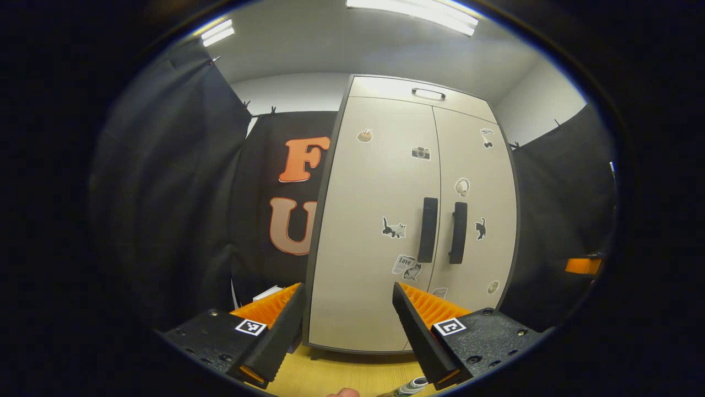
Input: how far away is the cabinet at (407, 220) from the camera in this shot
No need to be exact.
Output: Approx. 14 in.
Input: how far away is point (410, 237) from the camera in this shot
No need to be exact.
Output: Approx. 14 in.
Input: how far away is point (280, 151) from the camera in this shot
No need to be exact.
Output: Approx. 37 in.
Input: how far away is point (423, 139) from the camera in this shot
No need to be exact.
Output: Approx. 15 in.
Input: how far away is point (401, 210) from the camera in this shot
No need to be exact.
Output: Approx. 14 in.
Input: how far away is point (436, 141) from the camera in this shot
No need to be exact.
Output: Approx. 15 in.
